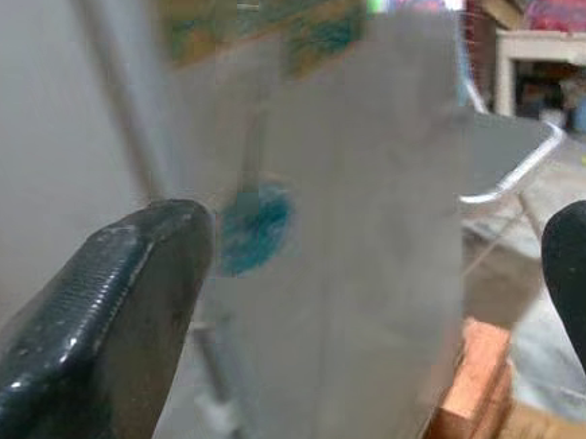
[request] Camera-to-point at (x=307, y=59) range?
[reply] about 39.7 centimetres
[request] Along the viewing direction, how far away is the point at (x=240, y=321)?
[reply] about 40.6 centimetres
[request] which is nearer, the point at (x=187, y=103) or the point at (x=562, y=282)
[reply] the point at (x=562, y=282)
